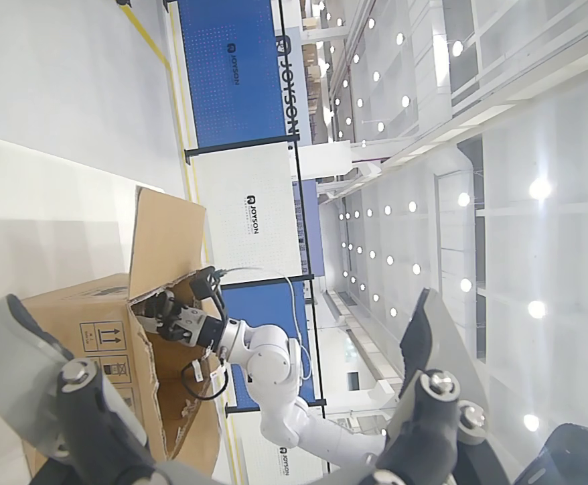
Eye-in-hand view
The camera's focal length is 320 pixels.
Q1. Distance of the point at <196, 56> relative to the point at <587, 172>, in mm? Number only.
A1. 4071

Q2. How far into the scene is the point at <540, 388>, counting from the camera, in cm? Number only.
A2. 407.6

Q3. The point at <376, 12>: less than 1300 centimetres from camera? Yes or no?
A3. Yes.

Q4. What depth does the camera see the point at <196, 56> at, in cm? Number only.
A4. 317.8

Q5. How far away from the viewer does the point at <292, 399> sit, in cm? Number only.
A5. 55.2

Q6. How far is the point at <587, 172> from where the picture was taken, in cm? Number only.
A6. 341.4

